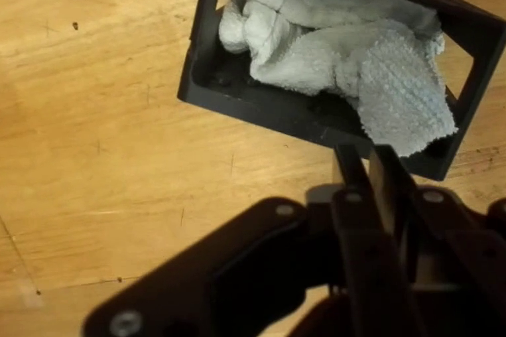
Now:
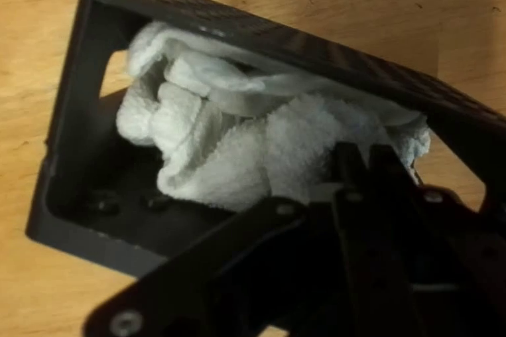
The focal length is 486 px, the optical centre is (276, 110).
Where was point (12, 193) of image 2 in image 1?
[122, 98]
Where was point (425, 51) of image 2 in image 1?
out of view
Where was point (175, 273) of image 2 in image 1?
on the gripper
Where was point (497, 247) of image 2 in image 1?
on the gripper
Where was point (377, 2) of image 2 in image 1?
out of view
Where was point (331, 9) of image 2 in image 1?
out of view
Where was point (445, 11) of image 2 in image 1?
out of view
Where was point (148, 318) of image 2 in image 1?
on the gripper
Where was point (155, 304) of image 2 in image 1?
on the gripper
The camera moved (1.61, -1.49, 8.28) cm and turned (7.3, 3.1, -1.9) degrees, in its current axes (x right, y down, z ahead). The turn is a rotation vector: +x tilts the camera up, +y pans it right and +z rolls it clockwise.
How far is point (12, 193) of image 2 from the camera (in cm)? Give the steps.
Same point in image 1: (122, 98)
Lens distortion: small
Corrected for the turn = (122, 98) rotated by (-7.3, -3.1, 1.9) degrees = (91, 155)
Disparity in x = 91 - 12 = 79 px
Pixels from centre = 91 - 276 = -185 px
Depth = (focal length × move right - pixels from centre × move ahead) / disparity = (486 × 1.61 - (-185) × 8.28) / 79 = (782.46 - (-1531.8)) / 79 = 2314.26 / 79 = 29.3 cm
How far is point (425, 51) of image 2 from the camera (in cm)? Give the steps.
Same point in image 1: out of view, so can't triangulate
Depth by eye ≈ 25.7 cm
